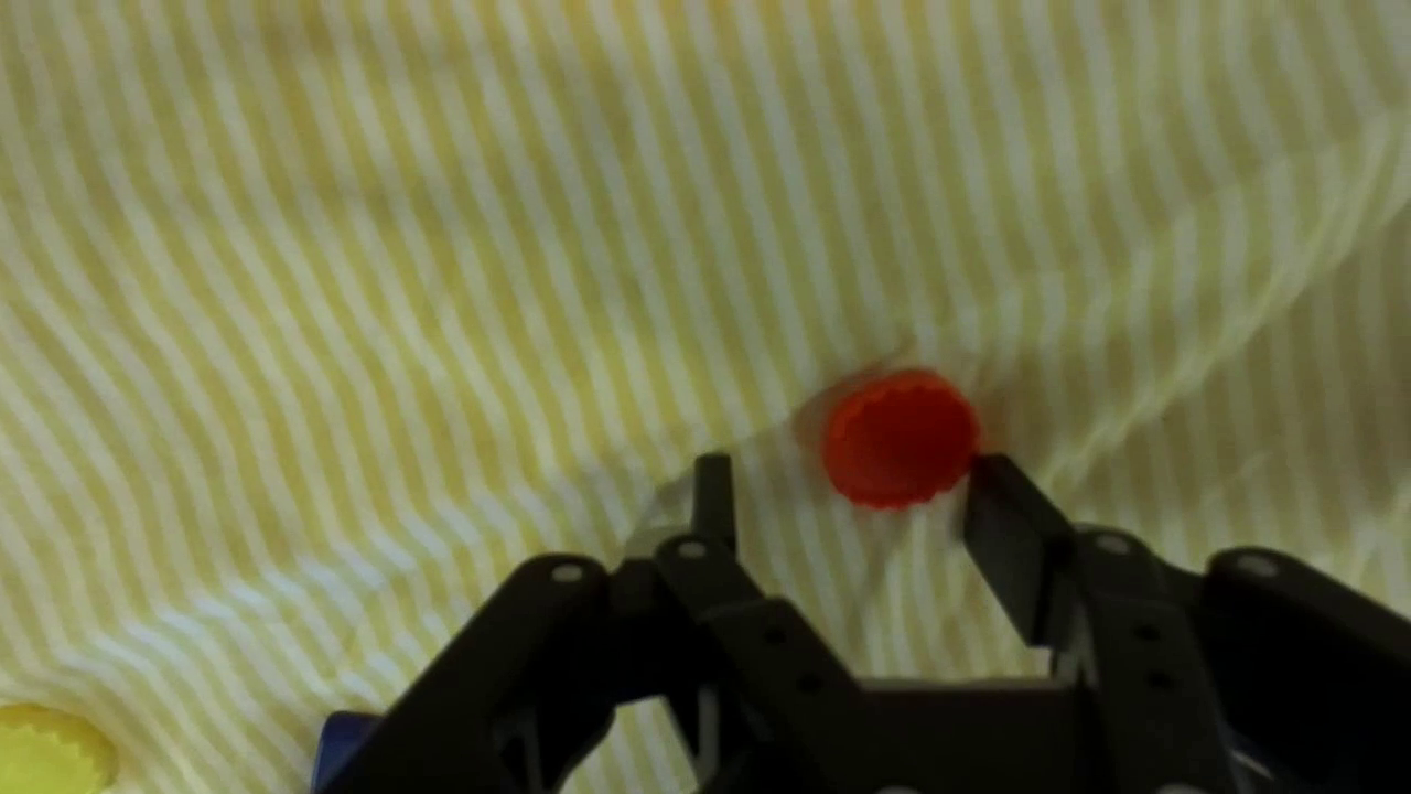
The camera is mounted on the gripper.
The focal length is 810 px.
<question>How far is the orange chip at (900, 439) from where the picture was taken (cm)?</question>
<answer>About 16.1 centimeters.</answer>
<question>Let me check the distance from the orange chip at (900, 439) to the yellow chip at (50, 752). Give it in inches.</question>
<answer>About 8.0 inches.</answer>
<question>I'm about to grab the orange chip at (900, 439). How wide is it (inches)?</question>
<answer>About 1.2 inches.</answer>
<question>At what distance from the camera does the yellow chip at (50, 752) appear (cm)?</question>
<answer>About 18.4 centimeters.</answer>
